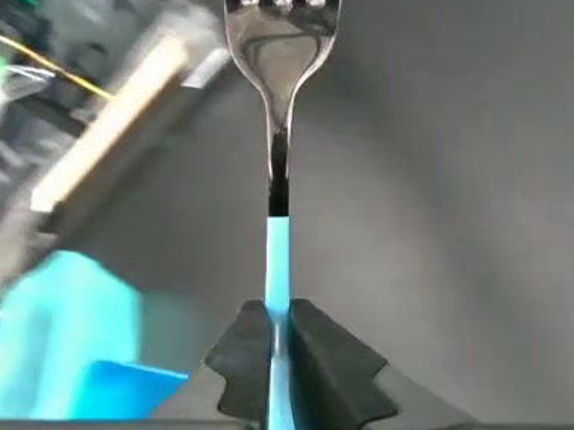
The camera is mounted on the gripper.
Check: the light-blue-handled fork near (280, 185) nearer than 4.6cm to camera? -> no
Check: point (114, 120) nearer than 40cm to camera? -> no
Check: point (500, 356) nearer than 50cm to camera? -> yes
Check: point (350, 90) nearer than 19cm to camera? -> no
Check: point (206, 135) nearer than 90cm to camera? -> yes
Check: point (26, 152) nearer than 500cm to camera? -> yes
